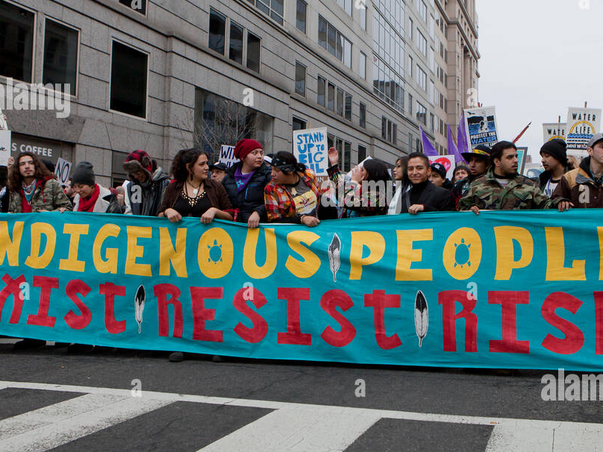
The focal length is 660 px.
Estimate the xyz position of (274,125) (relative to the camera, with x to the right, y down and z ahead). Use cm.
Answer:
(-109, -415, 2764)

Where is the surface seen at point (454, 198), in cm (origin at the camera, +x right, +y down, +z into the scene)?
(184, -33, 782)

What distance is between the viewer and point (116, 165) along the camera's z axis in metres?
18.9

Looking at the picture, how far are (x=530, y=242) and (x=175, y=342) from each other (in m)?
3.51

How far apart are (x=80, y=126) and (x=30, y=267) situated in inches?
434

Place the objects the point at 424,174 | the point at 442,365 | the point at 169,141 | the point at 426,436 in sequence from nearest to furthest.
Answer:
1. the point at 426,436
2. the point at 442,365
3. the point at 424,174
4. the point at 169,141

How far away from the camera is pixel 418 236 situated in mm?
6121

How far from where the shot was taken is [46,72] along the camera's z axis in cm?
1695

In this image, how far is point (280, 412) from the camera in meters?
4.43

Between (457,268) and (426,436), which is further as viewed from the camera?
(457,268)

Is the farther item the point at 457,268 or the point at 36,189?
the point at 36,189

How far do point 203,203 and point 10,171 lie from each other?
246 cm

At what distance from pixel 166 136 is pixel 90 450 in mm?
17917

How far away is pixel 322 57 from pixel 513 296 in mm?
28518

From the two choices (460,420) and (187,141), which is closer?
(460,420)

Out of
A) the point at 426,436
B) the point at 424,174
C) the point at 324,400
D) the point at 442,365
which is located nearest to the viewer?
the point at 426,436

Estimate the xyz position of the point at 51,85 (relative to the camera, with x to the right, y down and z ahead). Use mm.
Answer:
(-6129, -3477, 17038)

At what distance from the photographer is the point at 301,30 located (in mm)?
30815

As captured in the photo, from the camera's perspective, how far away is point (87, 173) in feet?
28.4

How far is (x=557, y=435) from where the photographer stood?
3737 mm

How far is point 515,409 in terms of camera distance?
436cm

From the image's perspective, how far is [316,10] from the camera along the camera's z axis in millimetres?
32185

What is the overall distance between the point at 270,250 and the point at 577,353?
2.96m
